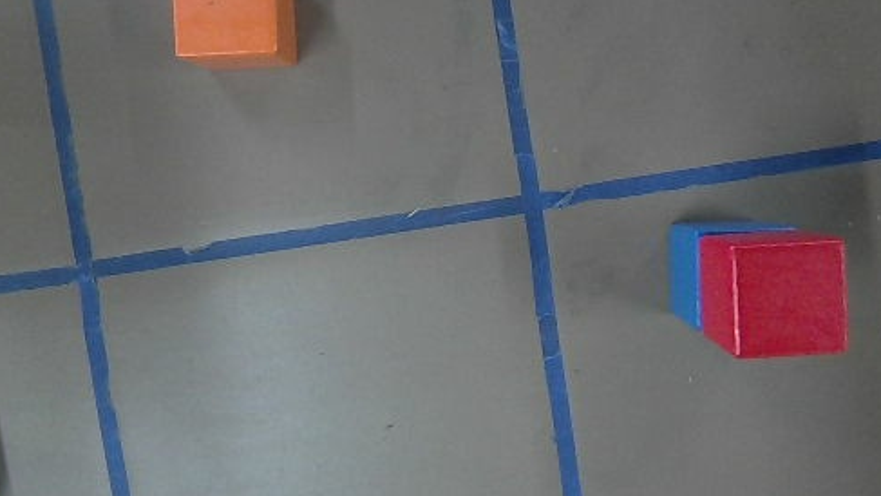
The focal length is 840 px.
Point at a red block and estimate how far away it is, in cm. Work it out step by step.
Position in the image: (771, 286)
Edges: (703, 297), (846, 291)
Size in the image = √((846 − 703)² + (297 − 291)²) = 143 px
Physical size ≈ 6.0 cm
Depth = focal length × physical size / size in the image = 840 × 6.0 / 143 = 35.2 cm
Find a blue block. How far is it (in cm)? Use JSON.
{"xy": [686, 234], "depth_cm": 42.2}
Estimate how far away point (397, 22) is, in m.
0.448
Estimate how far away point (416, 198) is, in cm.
45.3
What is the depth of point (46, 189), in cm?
45.6
